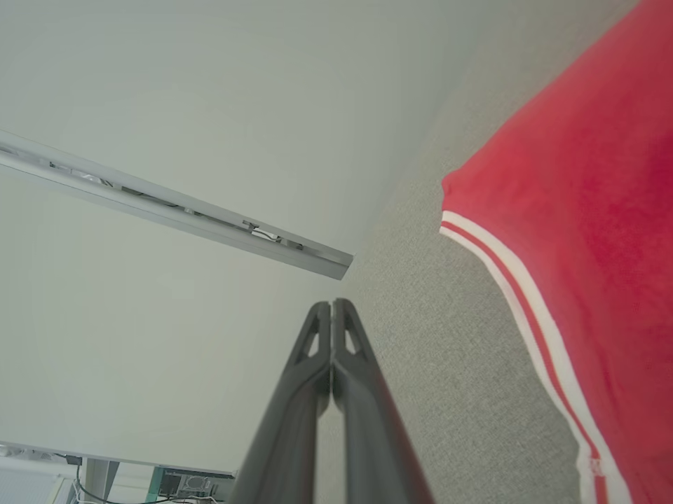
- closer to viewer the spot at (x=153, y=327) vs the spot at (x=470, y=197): The spot at (x=470, y=197)
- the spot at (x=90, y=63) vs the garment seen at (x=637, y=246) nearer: The garment seen at (x=637, y=246)
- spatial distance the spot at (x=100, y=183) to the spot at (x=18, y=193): 158 millimeters
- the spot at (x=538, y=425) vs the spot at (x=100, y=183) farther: The spot at (x=100, y=183)
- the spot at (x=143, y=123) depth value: 620 millimeters
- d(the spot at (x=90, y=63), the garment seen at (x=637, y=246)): 740 millimeters
